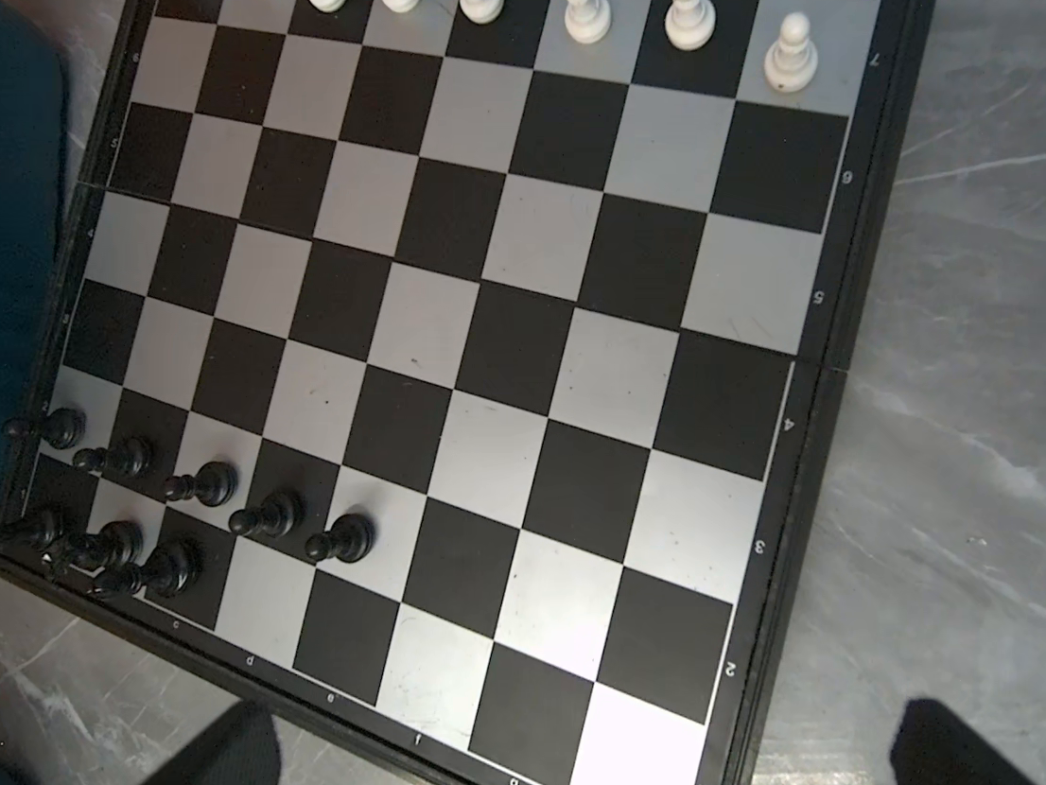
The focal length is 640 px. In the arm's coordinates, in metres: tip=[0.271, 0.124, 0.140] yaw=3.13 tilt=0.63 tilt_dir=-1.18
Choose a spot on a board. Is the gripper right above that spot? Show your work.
Board: at (468, 274)
Where the gripper would land: (672, 577)
Offset right in the image ≈ -0.069 m
Offset up in the image ≈ 0.094 m
Image right, in the arm's axes = (cos(yaw), sin(yaw)) = (cos(3.13), sin(3.13)) = (-1.000, 0.012)
Image up, in the arm's axes = (-sin(yaw), cos(yaw)) = (-0.012, -1.000)
Move = offset right × image right + offset up × image up = -0.069 × (-1.000, 0.012) + 0.094 × (-0.012, -1.000) = (0.068, -0.095) m
New position = tip + move = (0.271, 0.124) + (0.068, -0.095) = (0.339, 0.029) m
Length of the move = √(0.068² + (-0.095)²) = 0.117 m
Lined up (within 0.02 m)? 0.117 ≥ 0.02, so no
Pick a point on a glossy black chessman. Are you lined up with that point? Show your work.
Glossy black chessman: at (210, 483)
Where the gripper would land: (672, 577)
Offset right in the image ≈ -0.167 m
Offset up in the image ≈ 0.026 m
Image right, in the arm's axes = (cos(yaw), sin(yaw)) = (cos(3.13), sin(3.13)) = (-1.000, 0.012)
Image up, in the arm's axes = (-sin(yaw), cos(yaw)) = (-0.012, -1.000)
Move = offset right × image right + offset up × image up = -0.167 × (-1.000, 0.012) + 0.026 × (-0.012, -1.000) = (0.167, -0.028) m
New position = tip + move = (0.271, 0.124) + (0.167, -0.028) = (0.438, 0.096) m
Length of the move = √(0.167² + (-0.028)²) = 0.169 m
Lined up (within 0.02 m)? 0.169 ≥ 0.02, so no
